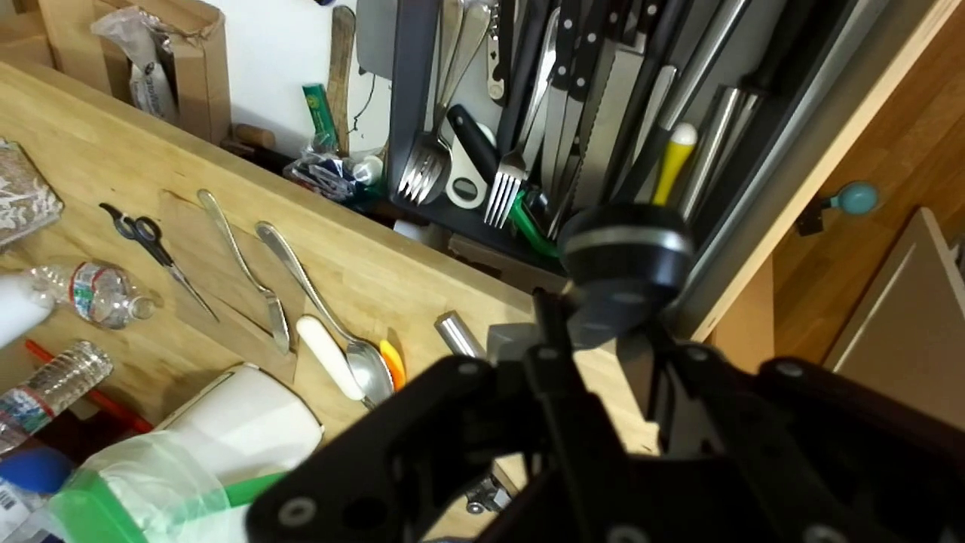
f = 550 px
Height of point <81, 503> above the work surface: 0.214 meters
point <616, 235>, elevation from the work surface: 0.213 meters
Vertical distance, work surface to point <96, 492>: 0.203 meters
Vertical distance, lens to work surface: 0.330 meters
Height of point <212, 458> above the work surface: 0.119 meters
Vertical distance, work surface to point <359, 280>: 0.000 meters
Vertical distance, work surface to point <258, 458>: 0.088 meters
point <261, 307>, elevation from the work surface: 0.000 meters
